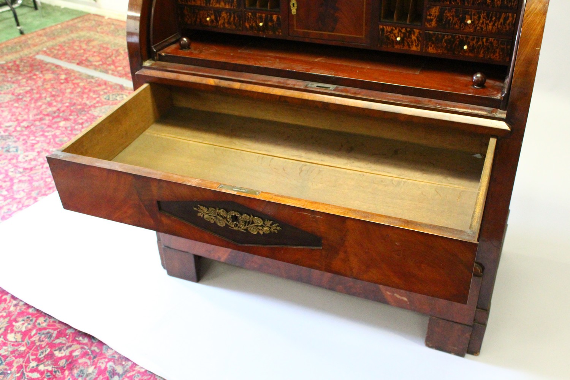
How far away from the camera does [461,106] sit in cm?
140

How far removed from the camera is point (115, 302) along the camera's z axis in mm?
1796

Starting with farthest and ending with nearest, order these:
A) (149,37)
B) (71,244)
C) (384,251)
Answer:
(71,244) → (149,37) → (384,251)

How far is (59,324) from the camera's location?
175 cm

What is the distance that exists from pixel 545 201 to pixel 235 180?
1.24 m

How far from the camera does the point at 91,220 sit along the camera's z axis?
2.18 meters

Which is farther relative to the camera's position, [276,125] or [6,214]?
[6,214]

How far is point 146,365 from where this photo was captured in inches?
63.2

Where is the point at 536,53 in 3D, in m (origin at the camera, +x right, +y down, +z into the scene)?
(0.53, -0.29, 1.25)

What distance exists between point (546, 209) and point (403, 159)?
32.6 inches

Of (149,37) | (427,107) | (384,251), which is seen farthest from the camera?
(149,37)

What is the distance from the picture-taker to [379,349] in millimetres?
1630

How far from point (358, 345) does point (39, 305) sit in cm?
97

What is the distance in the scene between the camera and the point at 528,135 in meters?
2.48

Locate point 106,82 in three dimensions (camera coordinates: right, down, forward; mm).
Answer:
(-992, -600, 3285)

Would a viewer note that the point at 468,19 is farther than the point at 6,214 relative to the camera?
No

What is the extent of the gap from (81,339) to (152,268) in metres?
0.32

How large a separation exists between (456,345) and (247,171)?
74 centimetres

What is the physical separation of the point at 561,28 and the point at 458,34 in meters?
1.46

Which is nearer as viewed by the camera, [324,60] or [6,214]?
[324,60]

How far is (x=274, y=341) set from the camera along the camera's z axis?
166 centimetres

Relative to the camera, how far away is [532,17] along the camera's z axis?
126 centimetres

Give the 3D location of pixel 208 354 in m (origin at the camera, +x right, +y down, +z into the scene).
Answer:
(-0.21, 0.45, 1.62)
